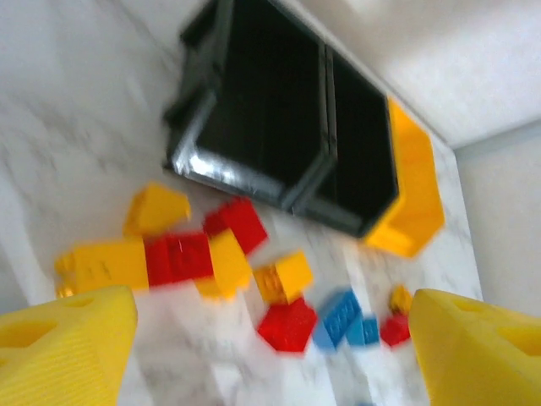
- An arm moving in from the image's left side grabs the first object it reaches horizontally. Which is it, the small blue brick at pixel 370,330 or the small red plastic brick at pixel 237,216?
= the small red plastic brick
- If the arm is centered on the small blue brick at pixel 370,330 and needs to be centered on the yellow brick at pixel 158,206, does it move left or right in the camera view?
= left
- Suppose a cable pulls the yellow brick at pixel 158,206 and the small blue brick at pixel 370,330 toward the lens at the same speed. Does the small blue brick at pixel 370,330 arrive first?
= no
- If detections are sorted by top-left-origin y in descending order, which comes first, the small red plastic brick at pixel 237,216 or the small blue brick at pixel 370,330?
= the small blue brick
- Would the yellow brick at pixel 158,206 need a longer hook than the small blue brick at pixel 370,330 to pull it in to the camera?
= no
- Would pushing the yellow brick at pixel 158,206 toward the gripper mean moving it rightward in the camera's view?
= yes
